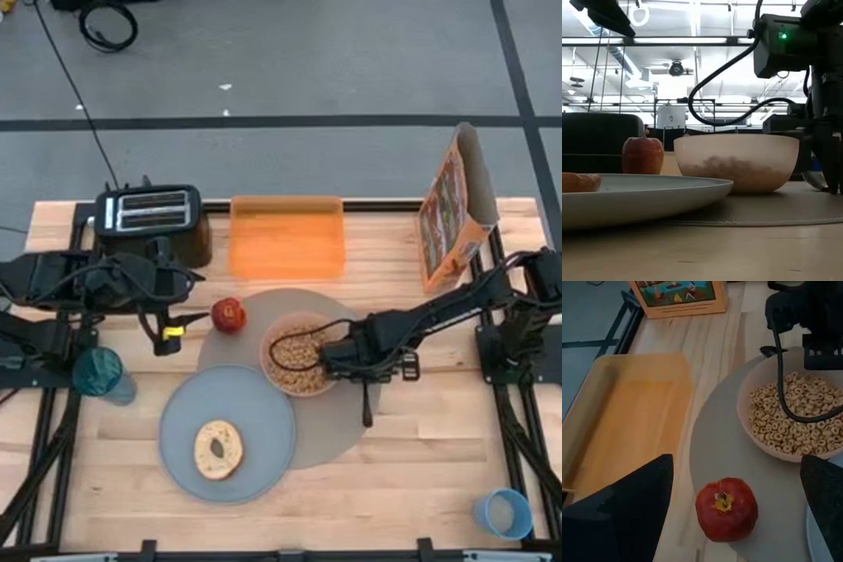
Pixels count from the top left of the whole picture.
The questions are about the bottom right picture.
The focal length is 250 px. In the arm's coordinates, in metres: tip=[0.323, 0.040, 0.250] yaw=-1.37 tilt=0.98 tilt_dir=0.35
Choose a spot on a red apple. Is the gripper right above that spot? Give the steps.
Red apple: pixel (726, 510)
Where the gripper would land: (773, 553)
Error right in the image ≈ -0.040 m
Error up in the image ≈ 0.033 m
Image right, in the arm's axes = (cos(yaw), sin(yaw)) = (cos(-1.37), sin(-1.37)) = (0.199, -0.980)
Image up, in the arm's axes = (-sin(yaw), cos(yaw)) = (0.980, 0.199)
Move = error right × image right + error up × image up = -0.040 × (0.199, -0.980) + 0.033 × (0.980, 0.199) = (0.024, 0.046) m
Goal = tip + move = (0.323, 0.040) + (0.024, 0.046) = (0.347, 0.086) m
Distance to move = √(0.024² + 0.046²) = 0.052 m
Lined up (within 0.02 m)? 0.052 ≥ 0.02, so no
